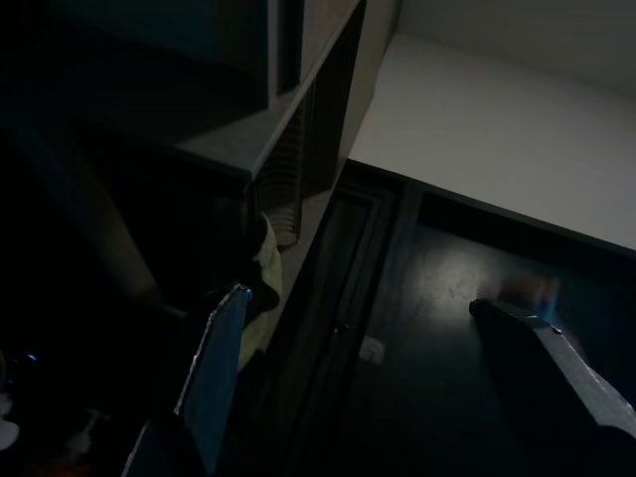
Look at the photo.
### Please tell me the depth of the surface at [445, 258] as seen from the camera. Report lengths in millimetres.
about 909 mm

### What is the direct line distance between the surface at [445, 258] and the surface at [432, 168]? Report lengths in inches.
about 8.8 in

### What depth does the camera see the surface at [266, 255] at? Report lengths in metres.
about 0.455 m

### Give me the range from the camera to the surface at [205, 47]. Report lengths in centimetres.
about 38.1 cm

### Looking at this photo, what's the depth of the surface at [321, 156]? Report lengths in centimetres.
about 83.1 cm

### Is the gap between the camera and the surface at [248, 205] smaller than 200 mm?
nope

